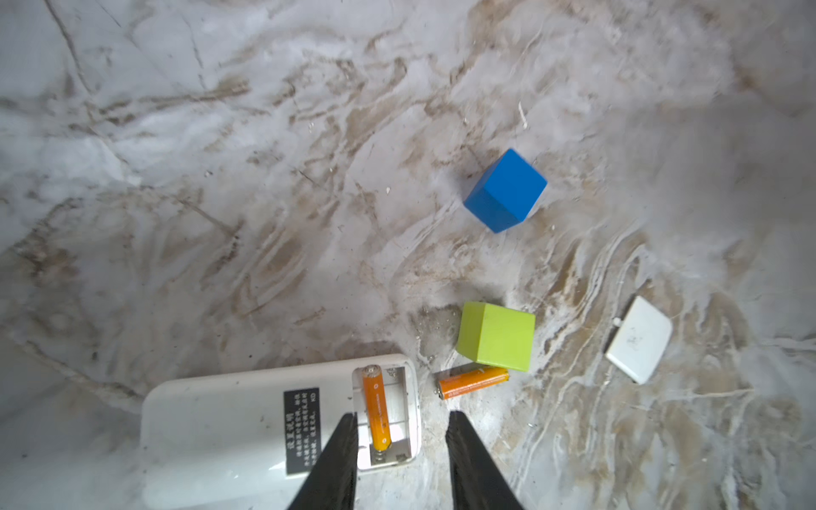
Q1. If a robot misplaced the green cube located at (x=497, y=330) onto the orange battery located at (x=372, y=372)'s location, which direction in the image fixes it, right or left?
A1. right

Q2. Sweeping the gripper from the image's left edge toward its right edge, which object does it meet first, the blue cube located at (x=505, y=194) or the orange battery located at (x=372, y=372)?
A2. the orange battery

